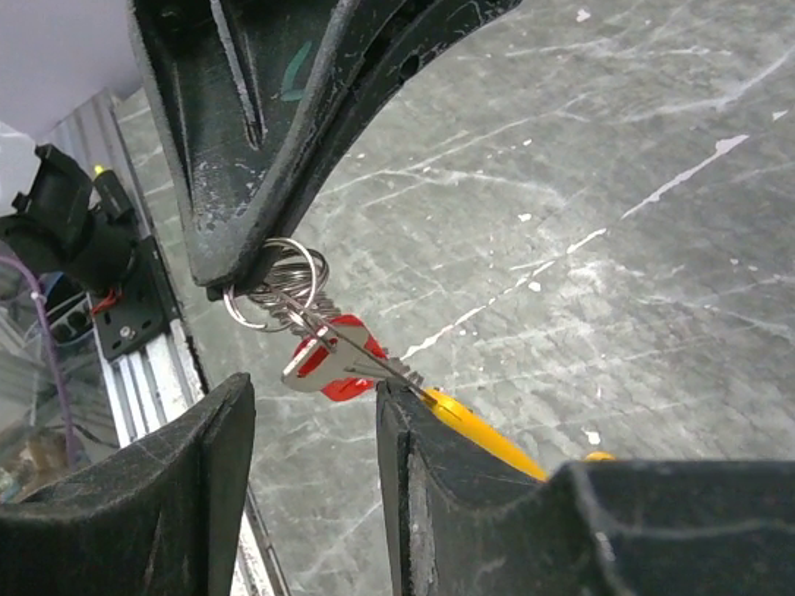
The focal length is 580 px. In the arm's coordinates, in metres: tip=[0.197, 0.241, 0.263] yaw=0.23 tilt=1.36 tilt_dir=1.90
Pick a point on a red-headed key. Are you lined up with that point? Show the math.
Red-headed key: pixel (333, 360)
Going straight down, the gripper lands at: (489, 509)
Error right in the picture ≈ 0.000 m
Error up in the picture ≈ 0.007 m
Picture right, in the arm's axes = (cos(yaw), sin(yaw)) = (cos(0.23), sin(0.23)) = (0.974, 0.228)
Picture up, in the arm's axes = (-sin(yaw), cos(yaw)) = (-0.228, 0.974)
Move = error right × picture right + error up × picture up = 0.000 × (0.974, 0.228) + 0.007 × (-0.228, 0.974) = (-0.002, 0.007) m
New position = tip + move = (0.197, 0.241) + (-0.002, 0.007) = (0.195, 0.248) m
Distance to move = √((-0.002)² + 0.007²) = 0.007 m
Lined up (within 0.02 m)? 0.007 < 0.02, so yes
